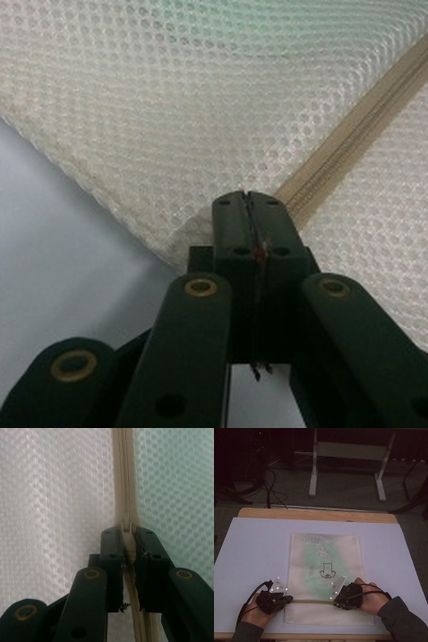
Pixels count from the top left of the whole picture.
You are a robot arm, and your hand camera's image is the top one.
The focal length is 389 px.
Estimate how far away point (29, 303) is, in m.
0.106
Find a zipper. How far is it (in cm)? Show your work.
Location: (375, 107)
Endpoints: (371, 85), (399, 110)
Size in pixels = √((399 - 371)² + (110 - 85)²) = 38 px
Actual size ≈ 1.2 cm
Distance = focal length × actual size / size in pixels = 389 × 1.2 / 38 = 12.3 cm
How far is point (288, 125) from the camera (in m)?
0.111
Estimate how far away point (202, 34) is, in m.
0.126
